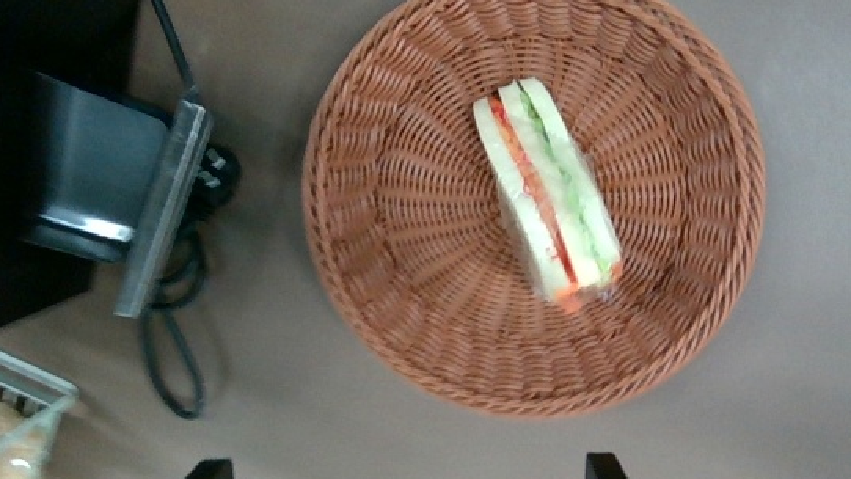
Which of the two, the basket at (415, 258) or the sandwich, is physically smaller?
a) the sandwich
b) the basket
a) the sandwich
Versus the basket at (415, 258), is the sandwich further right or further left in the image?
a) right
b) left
a) right
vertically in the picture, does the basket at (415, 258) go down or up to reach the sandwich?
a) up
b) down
a) up
